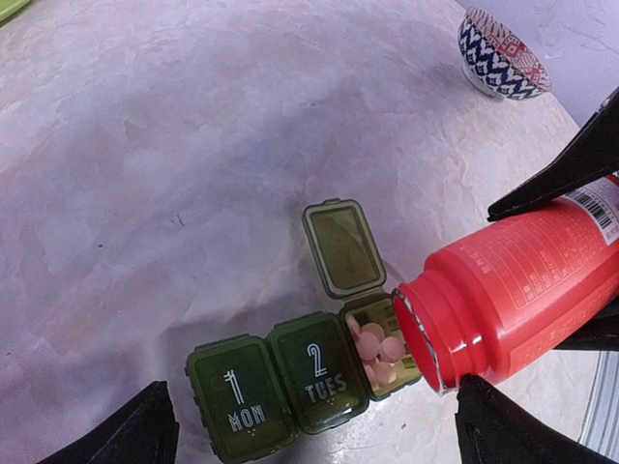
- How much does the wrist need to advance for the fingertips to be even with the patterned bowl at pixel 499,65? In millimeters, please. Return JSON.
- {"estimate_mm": 218}
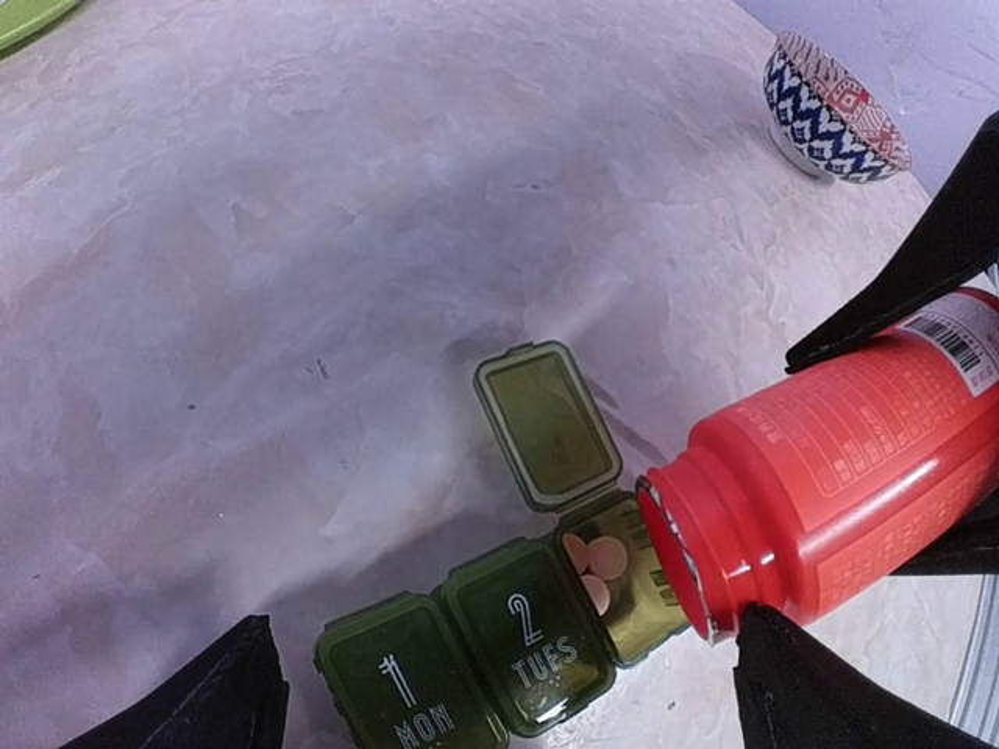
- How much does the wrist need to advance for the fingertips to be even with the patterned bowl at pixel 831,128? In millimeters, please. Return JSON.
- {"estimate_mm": 212}
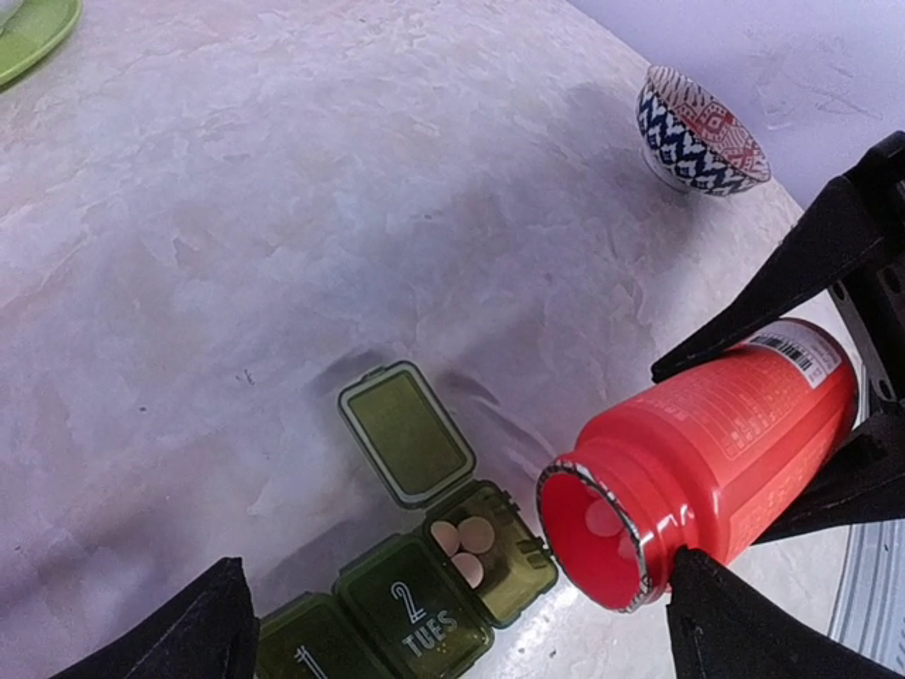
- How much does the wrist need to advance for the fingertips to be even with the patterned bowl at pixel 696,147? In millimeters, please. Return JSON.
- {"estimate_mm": 231}
